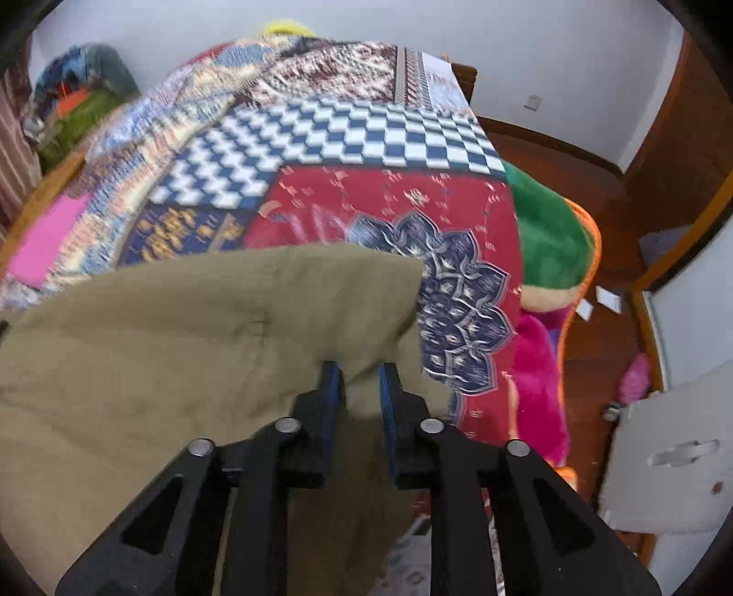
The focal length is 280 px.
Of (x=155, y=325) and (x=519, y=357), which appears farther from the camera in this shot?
(x=519, y=357)

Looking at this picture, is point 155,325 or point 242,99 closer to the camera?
point 155,325

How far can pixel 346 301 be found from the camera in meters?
0.121

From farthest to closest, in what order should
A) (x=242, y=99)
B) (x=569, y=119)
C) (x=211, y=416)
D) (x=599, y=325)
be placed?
(x=569, y=119)
(x=599, y=325)
(x=242, y=99)
(x=211, y=416)

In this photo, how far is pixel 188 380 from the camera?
0.348 feet

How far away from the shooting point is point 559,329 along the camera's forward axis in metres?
0.201

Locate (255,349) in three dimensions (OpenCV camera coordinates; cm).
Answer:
(-4.4, 1.9, 11.4)

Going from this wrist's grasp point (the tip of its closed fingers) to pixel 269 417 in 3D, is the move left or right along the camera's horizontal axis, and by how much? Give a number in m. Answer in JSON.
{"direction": "left", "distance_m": 0.037}

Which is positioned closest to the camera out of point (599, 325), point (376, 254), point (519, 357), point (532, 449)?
point (532, 449)

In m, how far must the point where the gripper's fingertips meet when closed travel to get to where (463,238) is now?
0.098

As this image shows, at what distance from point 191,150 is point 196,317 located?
0.520 ft

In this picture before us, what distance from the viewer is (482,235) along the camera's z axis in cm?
15.3

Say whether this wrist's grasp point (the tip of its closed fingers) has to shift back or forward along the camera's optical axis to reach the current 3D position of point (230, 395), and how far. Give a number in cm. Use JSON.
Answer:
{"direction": "back", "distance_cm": 2.4}

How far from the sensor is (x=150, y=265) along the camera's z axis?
0.114 m

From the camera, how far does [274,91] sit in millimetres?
245

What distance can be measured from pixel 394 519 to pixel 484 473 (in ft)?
0.201

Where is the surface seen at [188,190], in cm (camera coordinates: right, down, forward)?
(-11.8, -7.9, 16.0)

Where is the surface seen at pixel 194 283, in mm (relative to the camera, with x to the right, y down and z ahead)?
(-74, -10, 113)

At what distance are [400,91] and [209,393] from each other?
1.029ft

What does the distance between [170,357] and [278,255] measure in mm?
70

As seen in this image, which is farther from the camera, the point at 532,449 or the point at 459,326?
the point at 459,326

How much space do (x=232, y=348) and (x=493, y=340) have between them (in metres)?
0.128

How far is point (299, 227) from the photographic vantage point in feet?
0.496

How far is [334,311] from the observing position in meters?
0.119

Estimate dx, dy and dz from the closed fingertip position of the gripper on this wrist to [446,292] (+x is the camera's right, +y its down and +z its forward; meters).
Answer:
(0.045, -0.043, 0.014)

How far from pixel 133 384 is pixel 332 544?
118 mm

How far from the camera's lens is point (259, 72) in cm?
30.5
